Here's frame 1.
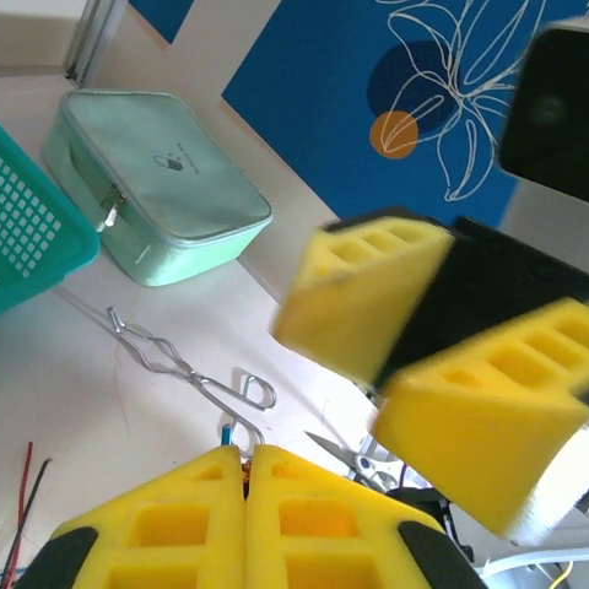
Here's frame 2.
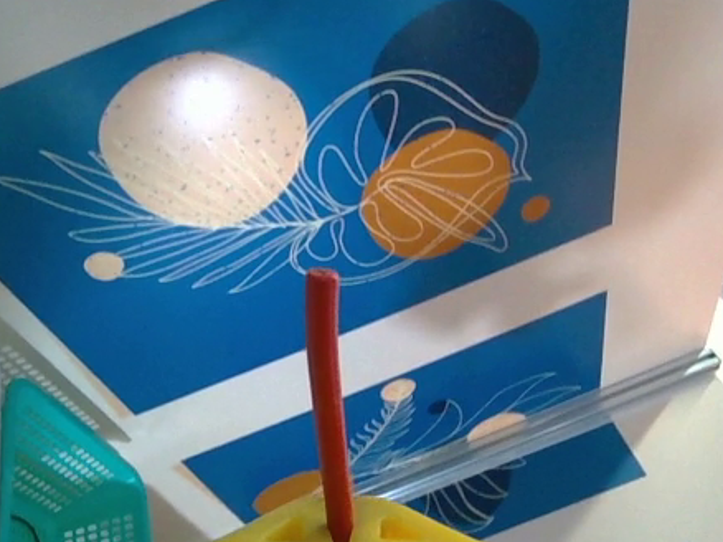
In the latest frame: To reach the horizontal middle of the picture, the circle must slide right.
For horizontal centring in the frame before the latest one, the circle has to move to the left.
